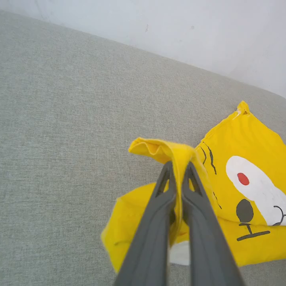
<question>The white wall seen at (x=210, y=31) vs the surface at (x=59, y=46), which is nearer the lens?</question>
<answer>surface at (x=59, y=46)</answer>
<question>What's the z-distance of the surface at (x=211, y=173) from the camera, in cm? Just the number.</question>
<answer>25.8</answer>
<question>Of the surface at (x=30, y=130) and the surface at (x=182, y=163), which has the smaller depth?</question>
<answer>surface at (x=182, y=163)</answer>
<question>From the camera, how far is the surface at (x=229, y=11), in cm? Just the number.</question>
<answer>51.0</answer>
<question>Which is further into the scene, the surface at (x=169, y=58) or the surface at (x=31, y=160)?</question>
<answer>surface at (x=169, y=58)</answer>
